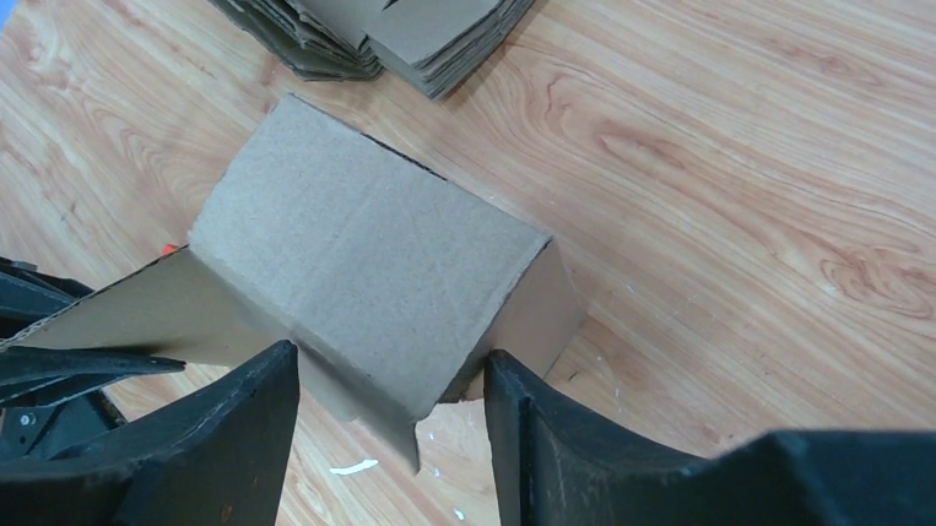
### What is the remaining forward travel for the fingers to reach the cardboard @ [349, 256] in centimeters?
1.4 cm

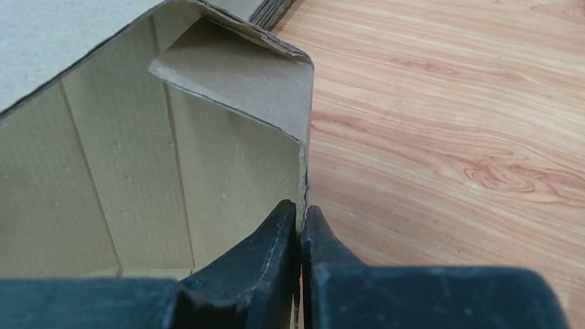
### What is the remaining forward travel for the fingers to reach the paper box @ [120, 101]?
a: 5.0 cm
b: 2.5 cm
a: 5.0 cm

